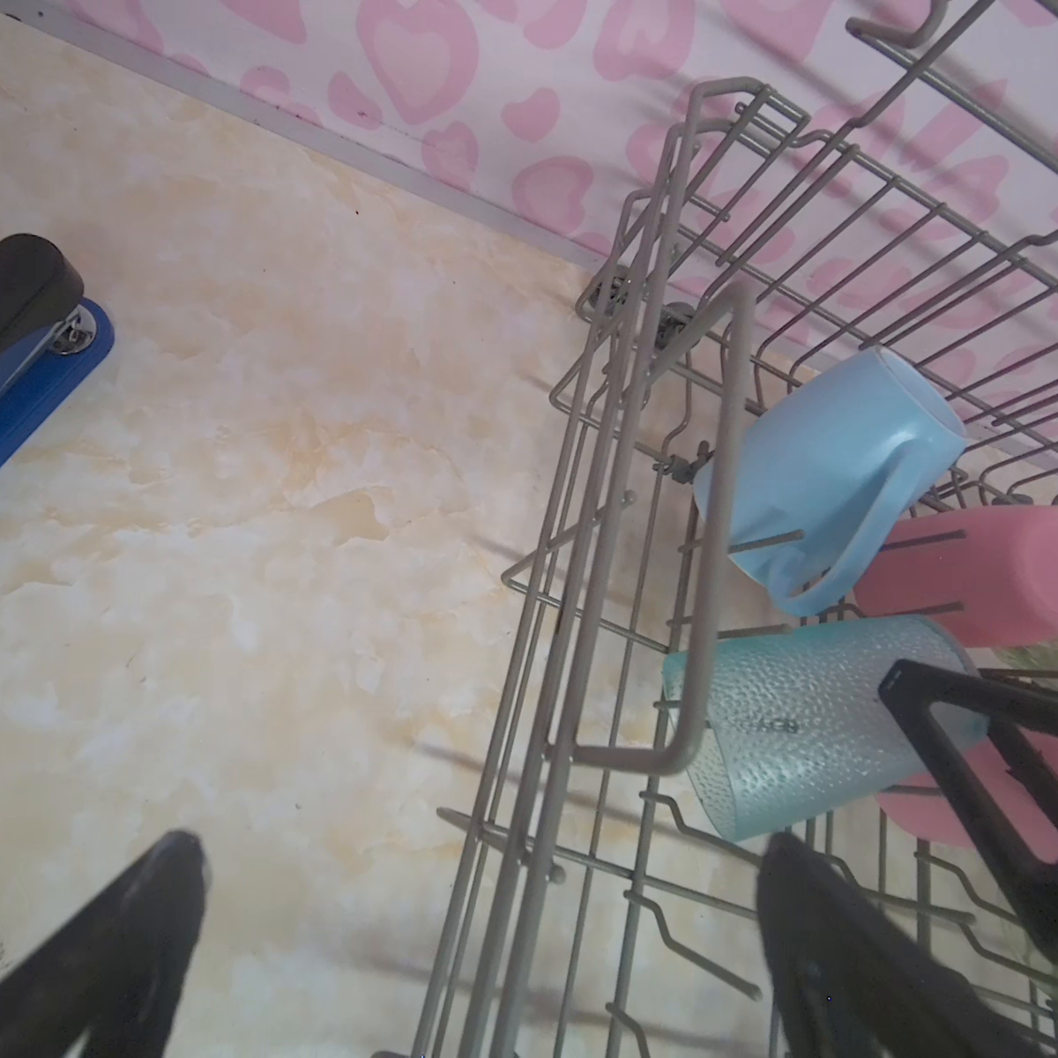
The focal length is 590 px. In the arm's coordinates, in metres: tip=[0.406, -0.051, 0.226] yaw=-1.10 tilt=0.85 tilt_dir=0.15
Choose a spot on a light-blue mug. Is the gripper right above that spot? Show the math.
Light-blue mug: pixel (852, 446)
Spot straight below the gripper: (318, 788)
Gap right in the image ≈ 0.211 m
Gap up in the image ≈ 0.137 m
Image right, in the arm's axes = (cos(yaw), sin(yaw)) = (cos(-1.10), sin(-1.10)) = (0.454, -0.891)
Image up, in the arm's axes = (-sin(yaw), cos(yaw)) = (0.891, 0.454)
Move = gap right × image right + gap up × image up = 0.211 × (0.454, -0.891) + 0.137 × (0.891, 0.454) = (0.218, -0.126) m
New position = tip + move = (0.406, -0.051) + (0.218, -0.126) = (0.624, -0.177) m
Length of the move = √(0.218² + (-0.126)²) = 0.252 m
Lined up (within 0.02 m)? 0.252 ≥ 0.02, so no
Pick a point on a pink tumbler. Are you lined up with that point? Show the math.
Pink tumbler: pixel (1017, 575)
Spot straight below the gripper: (318, 788)
Gap right in the image ≈ 0.312 m
Gap up in the image ≈ 0.089 m
Image right, in the arm's axes = (cos(yaw), sin(yaw)) = (cos(-1.10), sin(-1.10)) = (0.454, -0.891)
Image up, in the arm's axes = (-sin(yaw), cos(yaw)) = (0.891, 0.454)
Move = gap right × image right + gap up × image up = 0.312 × (0.454, -0.891) + 0.089 × (0.891, 0.454) = (0.221, -0.238) m
New position = tip + move = (0.406, -0.051) + (0.221, -0.238) = (0.627, -0.289) m
Length of the move = √(0.221² + (-0.238)²) = 0.325 m
Lined up (within 0.02 m)? 0.325 ≥ 0.02, so no
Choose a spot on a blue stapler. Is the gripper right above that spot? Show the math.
Blue stapler: pixel (17, 336)
Spot straight below the gripper: (318, 788)
Gap right in the image ≈ -0.144 m
Gap up in the image ≈ 0.173 m
Image right, in the arm's axes = (cos(yaw), sin(yaw)) = (cos(-1.10), sin(-1.10)) = (0.454, -0.891)
Image up, in the arm's axes = (-sin(yaw), cos(yaw)) = (0.891, 0.454)
Move = gap right × image right + gap up × image up = -0.144 × (0.454, -0.891) + 0.173 × (0.891, 0.454) = (0.089, 0.207) m
New position = tip + move = (0.406, -0.051) + (0.089, 0.207) = (0.495, 0.156) m
Length of the move = √(0.089² + 0.207²) = 0.225 m
Lined up (within 0.02 m)? 0.225 ≥ 0.02, so no
